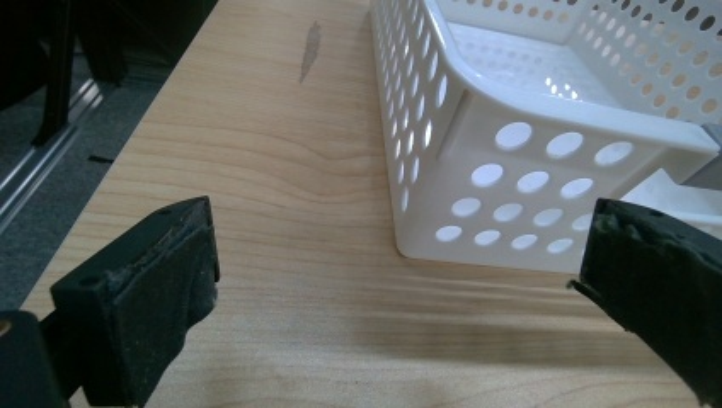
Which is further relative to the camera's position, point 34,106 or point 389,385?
point 34,106

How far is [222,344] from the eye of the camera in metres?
0.116

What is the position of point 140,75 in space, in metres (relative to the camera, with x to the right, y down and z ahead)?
(-0.742, -0.433, 1.232)

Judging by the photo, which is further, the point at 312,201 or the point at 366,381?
the point at 312,201

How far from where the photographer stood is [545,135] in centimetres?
9.8

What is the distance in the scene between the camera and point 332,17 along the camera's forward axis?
29.7 cm

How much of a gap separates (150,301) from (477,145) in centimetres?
8.6

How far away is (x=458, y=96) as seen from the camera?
0.306 ft

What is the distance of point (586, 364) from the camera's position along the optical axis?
5.32 inches

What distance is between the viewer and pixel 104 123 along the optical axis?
1.058 metres

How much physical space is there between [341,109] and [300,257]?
0.104 m

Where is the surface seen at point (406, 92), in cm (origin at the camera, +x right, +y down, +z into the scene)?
(1.9, -4.7, 15.4)

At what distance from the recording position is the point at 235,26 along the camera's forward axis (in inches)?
10.09

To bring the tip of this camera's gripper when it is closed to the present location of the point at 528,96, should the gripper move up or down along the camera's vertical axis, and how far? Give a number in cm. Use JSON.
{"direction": "up", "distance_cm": 3.3}

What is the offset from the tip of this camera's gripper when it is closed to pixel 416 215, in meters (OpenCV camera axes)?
(0.010, -0.004, 0.018)

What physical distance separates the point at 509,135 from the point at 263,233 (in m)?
0.097

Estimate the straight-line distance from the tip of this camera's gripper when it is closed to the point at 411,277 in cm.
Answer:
4.1

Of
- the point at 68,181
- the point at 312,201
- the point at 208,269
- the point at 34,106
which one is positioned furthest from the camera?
the point at 34,106

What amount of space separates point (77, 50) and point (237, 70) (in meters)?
1.264

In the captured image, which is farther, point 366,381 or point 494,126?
point 366,381

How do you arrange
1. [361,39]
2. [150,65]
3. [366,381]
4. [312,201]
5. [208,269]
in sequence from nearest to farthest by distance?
[208,269] < [366,381] < [312,201] < [361,39] < [150,65]

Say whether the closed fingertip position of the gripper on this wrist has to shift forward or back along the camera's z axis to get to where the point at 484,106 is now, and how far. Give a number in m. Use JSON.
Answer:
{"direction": "back", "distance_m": 0.024}

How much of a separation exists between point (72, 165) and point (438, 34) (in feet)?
3.701

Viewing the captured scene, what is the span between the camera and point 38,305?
0.097 meters

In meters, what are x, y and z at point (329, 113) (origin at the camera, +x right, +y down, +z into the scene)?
(-0.018, -0.052, 0.209)

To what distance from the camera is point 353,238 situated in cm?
15.3

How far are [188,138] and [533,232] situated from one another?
155mm
